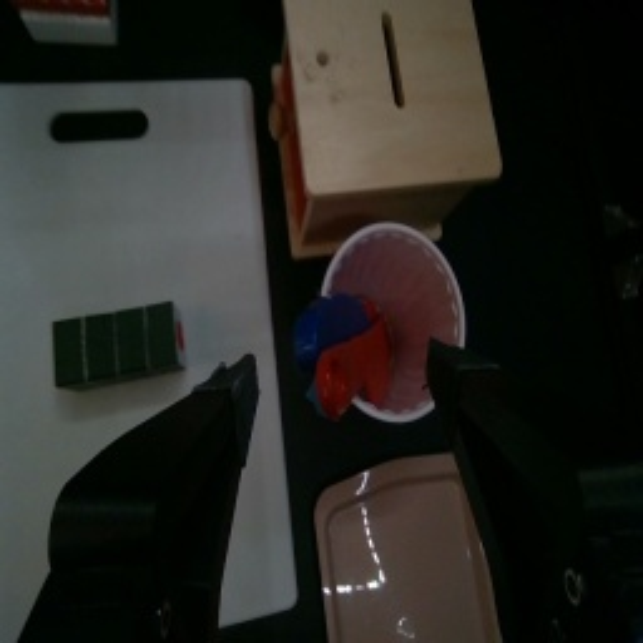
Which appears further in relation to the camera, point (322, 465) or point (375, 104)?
point (322, 465)

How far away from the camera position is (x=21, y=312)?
32.0 cm

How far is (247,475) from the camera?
0.334 m

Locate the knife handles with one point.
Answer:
(335,352)

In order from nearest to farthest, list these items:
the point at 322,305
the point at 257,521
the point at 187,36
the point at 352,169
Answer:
the point at 322,305 < the point at 352,169 < the point at 257,521 < the point at 187,36

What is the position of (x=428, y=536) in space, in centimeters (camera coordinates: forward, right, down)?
(35.6, 9.5, 14.6)

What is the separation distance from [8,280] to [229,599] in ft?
0.881

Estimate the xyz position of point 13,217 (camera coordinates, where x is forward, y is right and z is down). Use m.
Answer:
(0.329, -0.263, -0.067)

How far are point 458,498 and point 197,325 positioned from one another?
26.7cm

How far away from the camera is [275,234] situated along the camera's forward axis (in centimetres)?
37.0

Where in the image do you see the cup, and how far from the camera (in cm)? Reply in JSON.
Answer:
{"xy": [395, 285], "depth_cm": 33.3}

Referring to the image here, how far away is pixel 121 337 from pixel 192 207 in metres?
0.114

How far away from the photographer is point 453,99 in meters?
0.305

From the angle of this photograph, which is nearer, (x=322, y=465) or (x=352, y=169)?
(x=352, y=169)

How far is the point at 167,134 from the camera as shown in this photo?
364mm

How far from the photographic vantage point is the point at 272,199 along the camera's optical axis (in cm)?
37.5

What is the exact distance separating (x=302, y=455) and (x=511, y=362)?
22.2 cm

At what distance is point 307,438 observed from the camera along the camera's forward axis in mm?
349

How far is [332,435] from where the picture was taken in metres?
0.354
